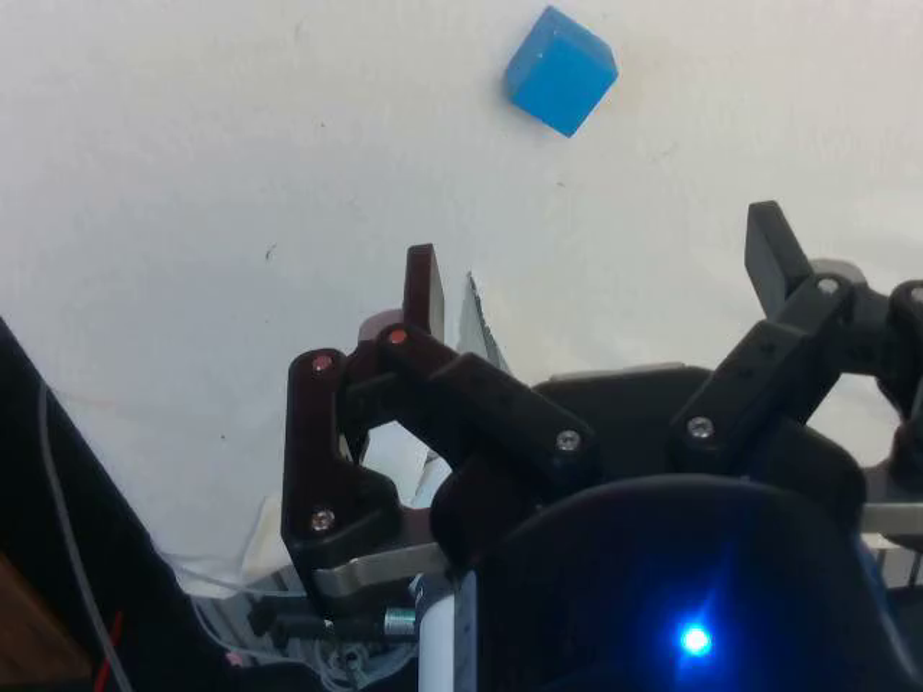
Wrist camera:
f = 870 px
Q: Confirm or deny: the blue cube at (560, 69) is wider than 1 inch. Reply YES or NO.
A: YES
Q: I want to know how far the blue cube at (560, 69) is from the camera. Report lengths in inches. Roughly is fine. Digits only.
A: 21
